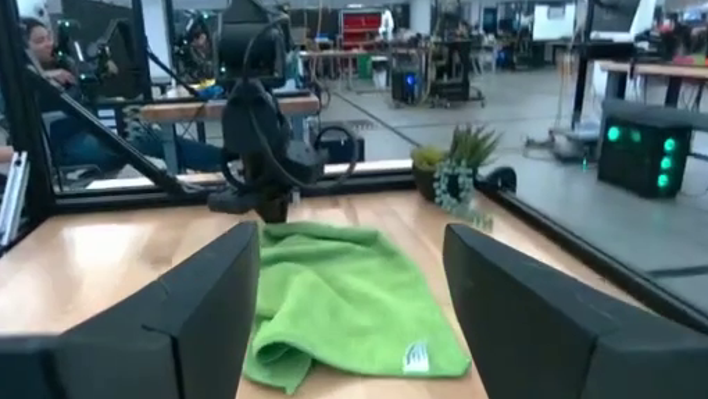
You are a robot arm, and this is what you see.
For the small white tag, give the up-or-down offset from the gripper's boresight in the wrist image.
Options: down by 8.7 inches | up by 8.7 inches
=> down by 8.7 inches
how far do the fingers have to go forward to get to the small white tag
Options: 7.7 inches | 13.9 inches | 24.9 inches
=> 7.7 inches
Estimate how much forward motion is left before the fingertips draw level with the green towel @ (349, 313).
Options: 19.9 inches | 10.5 inches
=> 10.5 inches
am i left of the small white tag
Options: No | Yes
=> Yes
